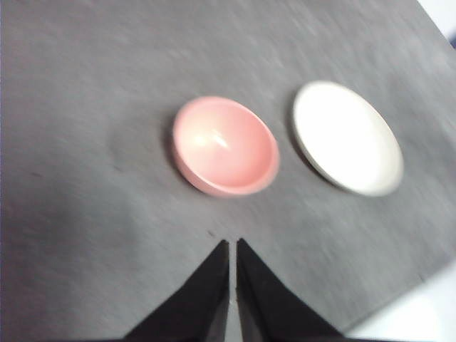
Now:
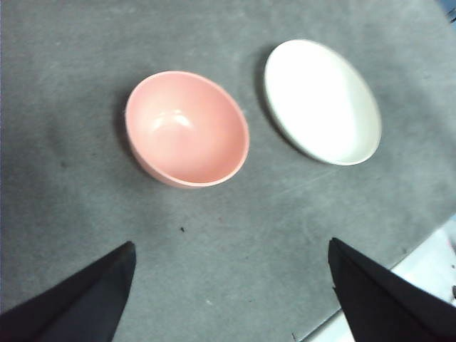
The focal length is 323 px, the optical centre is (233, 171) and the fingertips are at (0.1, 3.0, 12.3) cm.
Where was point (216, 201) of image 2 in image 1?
[243, 213]
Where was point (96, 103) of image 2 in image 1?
[149, 123]
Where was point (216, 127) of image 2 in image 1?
[250, 148]
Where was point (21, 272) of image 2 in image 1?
[74, 254]
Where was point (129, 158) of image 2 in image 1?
[172, 169]
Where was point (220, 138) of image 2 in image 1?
[253, 158]
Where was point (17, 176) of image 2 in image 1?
[78, 174]
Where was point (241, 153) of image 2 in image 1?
[270, 171]
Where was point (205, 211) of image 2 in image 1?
[232, 220]
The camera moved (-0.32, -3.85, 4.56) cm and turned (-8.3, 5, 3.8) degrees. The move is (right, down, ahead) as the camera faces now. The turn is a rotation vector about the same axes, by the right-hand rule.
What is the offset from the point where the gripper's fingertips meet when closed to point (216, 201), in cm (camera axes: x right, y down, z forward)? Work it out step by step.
Same point in image 1: (243, 213)
Lens distortion: small
With the camera's turn undone = (243, 213) rotated by (8.3, -5, -3.8) degrees = (216, 166)
Shift in y = 166 - 201 = -35 px
Pixels from centre = 166 - 171 = -5 px
Depth = (focal length * move down - pixels from centre * move ahead) / shift = (323 * (-3.85) - (-5) * 4.56) / (-35) = (-1243.55 - (-22.8)) / (-35) = -1220.75 / (-35) = 34.9 cm
Right of the camera = (x - centre x) * depth / focal length = (216 - 233) * 34.9 / 323 = -1.8 cm
Down from the camera = (y - centre y) * depth / focal length = (201 - 171) * 34.9 / 323 = 3.2 cm
From the fingertips = (right, down, depth) - fingertips = (-1.8, 3.2, 34.9) - (0.1, 3.0, 12.3) = (-1.9, 0.2, 22.6) cm
Is that point where the fingertips would close? no
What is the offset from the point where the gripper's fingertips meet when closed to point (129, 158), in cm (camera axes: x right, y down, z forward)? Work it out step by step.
Same point in image 1: (172, 169)
Lens distortion: small
With the camera's turn undone = (172, 169) rotated by (8.3, -5, -3.8) degrees = (140, 126)
Shift in y = 126 - 158 = -32 px
Pixels from centre = 126 - 171 = -45 px
Depth = (focal length * move down - pixels from centre * move ahead) / shift = (323 * (-3.85) - (-45) * 4.56) / (-32) = (-1243.55 - (-205.2)) / (-32) = -1038.35 / (-32) = 32.4 cm
Right of the camera = (x - centre x) * depth / focal length = (129 - 233) * 32.4 / 323 = -10.4 cm
Down from the camera = (y - centre y) * depth / focal length = (158 - 171) * 32.4 / 323 = -1.3 cm
From the fingertips = (right, down, depth) - fingertips = (-10.4, -1.3, 32.4) - (0.1, 3.0, 12.3) = (-10.5, -4.3, 20.1) cm
Is that point where the fingertips would close? no
